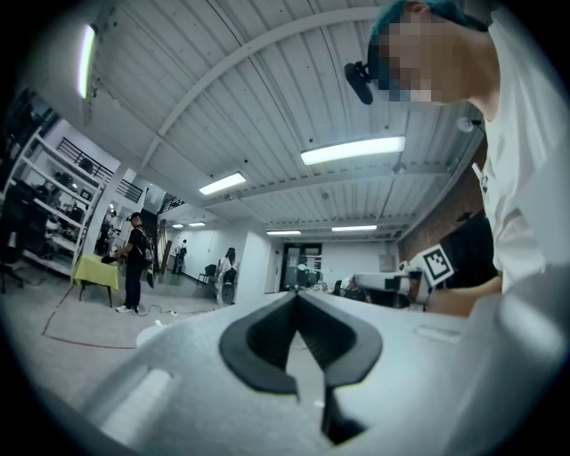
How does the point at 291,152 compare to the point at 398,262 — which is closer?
the point at 291,152

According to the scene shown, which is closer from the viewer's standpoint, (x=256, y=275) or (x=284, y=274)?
(x=256, y=275)

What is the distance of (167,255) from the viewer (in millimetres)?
4230

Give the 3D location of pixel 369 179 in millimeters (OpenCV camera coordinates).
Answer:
(1383, -825, 2063)

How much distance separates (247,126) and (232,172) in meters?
1.191

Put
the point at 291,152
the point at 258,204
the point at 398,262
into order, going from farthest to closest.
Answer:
the point at 398,262 → the point at 258,204 → the point at 291,152

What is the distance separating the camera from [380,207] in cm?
307.5

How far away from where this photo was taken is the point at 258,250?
4.942 m

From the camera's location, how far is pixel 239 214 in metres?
4.652

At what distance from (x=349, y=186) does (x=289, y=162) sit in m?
1.396

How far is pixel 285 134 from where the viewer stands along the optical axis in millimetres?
1745

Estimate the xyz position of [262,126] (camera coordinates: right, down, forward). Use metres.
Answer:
(-0.388, -1.448, 1.641)

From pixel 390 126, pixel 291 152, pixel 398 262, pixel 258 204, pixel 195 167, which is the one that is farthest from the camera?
pixel 398 262

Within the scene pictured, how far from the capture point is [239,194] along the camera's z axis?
10.873ft

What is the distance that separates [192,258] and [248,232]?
3226 millimetres

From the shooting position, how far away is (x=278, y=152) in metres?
2.097

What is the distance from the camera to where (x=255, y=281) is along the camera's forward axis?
4628mm

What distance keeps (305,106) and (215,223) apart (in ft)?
17.652

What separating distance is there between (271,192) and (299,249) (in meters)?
3.626

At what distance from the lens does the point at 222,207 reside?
430.4cm

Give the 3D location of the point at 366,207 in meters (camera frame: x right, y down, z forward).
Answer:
(2.110, -0.544, 3.369)

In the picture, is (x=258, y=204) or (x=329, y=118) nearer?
(x=329, y=118)

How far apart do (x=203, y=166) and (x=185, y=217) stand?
4261mm
